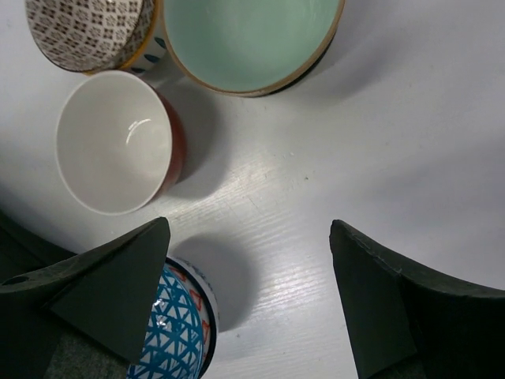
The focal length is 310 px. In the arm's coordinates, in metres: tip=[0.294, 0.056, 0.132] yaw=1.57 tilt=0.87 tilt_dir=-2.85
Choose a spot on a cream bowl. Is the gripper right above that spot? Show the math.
Cream bowl: at (114, 142)
Where the gripper would land: (300, 202)
Offset right in the image ~ -0.174 m
Offset up in the image ~ 0.053 m
Image right, in the arm's axes = (cos(yaw), sin(yaw)) = (cos(1.57), sin(1.57)) = (0.001, 1.000)
Image up, in the arm's axes = (-sin(yaw), cos(yaw)) = (-1.000, 0.001)
Move = offset right * image right + offset up * image up = -0.174 * (0.001, 1.000) + 0.053 * (-1.000, 0.001) = (-0.053, -0.174) m
Goal = tip + move = (0.294, 0.056) + (-0.053, -0.174) = (0.241, -0.118) m
Length of the move = sqrt((-0.053)**2 + (-0.174)**2) = 0.182 m
Lined up (within 0.02 m)? 0.182 >= 0.02, so no
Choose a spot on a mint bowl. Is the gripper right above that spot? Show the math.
Mint bowl: at (248, 40)
Where the gripper would land: (300, 202)
Offset right in the image ~ -0.029 m
Offset up in the image ~ 0.122 m
Image right, in the arm's axes = (cos(yaw), sin(yaw)) = (cos(1.57), sin(1.57)) = (0.001, 1.000)
Image up, in the arm's axes = (-sin(yaw), cos(yaw)) = (-1.000, 0.001)
Move = offset right * image right + offset up * image up = -0.029 * (0.001, 1.000) + 0.122 * (-1.000, 0.001) = (-0.122, -0.029) m
Goal = tip + move = (0.294, 0.056) + (-0.122, -0.029) = (0.172, 0.027) m
Length of the move = sqrt((-0.122)**2 + (-0.029)**2) = 0.125 m
Lined up (within 0.02 m)? 0.125 >= 0.02, so no
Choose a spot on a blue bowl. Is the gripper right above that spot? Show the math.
Blue bowl: at (170, 332)
Where the gripper would land: (300, 202)
Offset right in the image ~ -0.072 m
Offset up in the image ~ -0.085 m
Image right, in the arm's axes = (cos(yaw), sin(yaw)) = (cos(1.57), sin(1.57)) = (0.001, 1.000)
Image up, in the arm's axes = (-sin(yaw), cos(yaw)) = (-1.000, 0.001)
Move = offset right * image right + offset up * image up = -0.072 * (0.001, 1.000) + (-0.085) * (-1.000, 0.001) = (0.085, -0.072) m
Goal = tip + move = (0.294, 0.056) + (0.085, -0.072) = (0.379, -0.016) m
Length of the move = sqrt(0.085**2 + (-0.072)**2) = 0.111 m
Lined up (within 0.02 m)? 0.111 >= 0.02, so no
